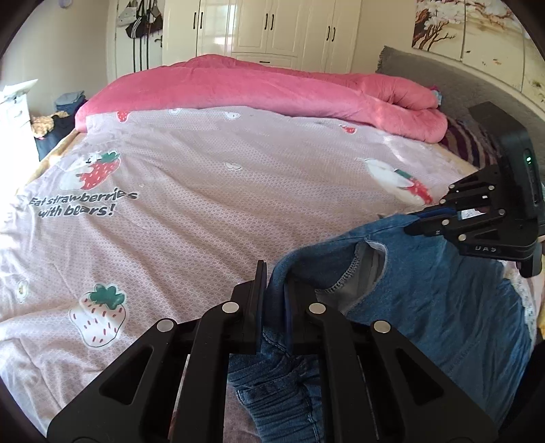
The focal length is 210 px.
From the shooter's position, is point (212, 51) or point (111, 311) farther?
point (212, 51)

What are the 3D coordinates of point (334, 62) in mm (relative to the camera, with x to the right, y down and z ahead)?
(830, -2051, 2124)

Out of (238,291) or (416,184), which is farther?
(416,184)

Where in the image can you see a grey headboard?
(442, 78)

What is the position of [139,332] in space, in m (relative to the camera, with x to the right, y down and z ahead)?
(-0.107, 0.094, 0.125)

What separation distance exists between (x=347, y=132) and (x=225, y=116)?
0.300 m

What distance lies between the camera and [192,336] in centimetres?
6.6

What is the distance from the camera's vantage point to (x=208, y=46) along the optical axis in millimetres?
1703

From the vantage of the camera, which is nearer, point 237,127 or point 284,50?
point 237,127

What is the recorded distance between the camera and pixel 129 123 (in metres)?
0.399

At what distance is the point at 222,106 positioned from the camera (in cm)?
47.6

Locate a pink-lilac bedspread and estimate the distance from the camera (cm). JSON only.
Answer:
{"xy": [204, 204], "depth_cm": 23.9}

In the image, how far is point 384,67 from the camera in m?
1.456

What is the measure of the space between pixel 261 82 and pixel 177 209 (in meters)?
0.451

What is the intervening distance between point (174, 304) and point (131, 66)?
343.6 centimetres

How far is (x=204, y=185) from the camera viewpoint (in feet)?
0.873

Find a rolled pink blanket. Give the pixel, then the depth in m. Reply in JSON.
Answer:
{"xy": [272, 89], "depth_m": 0.490}

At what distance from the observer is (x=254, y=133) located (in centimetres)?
39.7

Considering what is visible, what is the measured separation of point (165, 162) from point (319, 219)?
251 mm

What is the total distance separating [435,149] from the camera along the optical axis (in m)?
0.650
